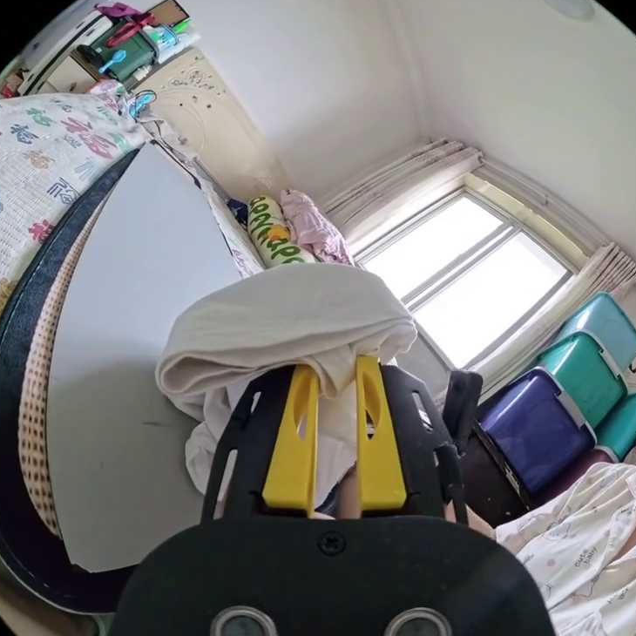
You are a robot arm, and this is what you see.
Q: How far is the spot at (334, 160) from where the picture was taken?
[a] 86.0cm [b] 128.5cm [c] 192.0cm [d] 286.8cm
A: d
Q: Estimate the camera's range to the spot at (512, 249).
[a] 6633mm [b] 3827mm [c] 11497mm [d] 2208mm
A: d
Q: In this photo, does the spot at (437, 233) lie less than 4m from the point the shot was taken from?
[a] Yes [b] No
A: a
